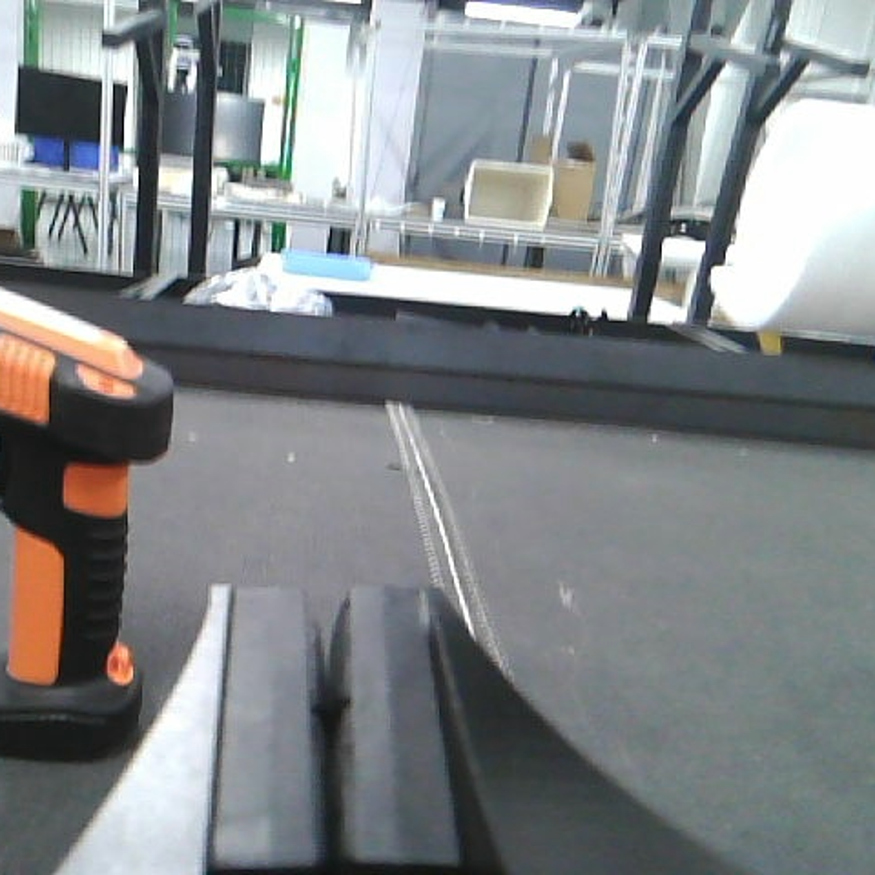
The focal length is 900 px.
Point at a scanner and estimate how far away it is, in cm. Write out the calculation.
Position in the image: (44, 529)
Endpoints: (31, 299), (31, 753)
Apparent size = 753 − 299 = 454 px
Real size ≈ 18.2 cm
Depth = focal length × real size ÷ apparent size = 900 × 18.2 ÷ 454 = 36.1 cm
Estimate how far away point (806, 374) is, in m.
0.948
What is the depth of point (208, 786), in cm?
8.2
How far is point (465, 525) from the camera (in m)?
0.657
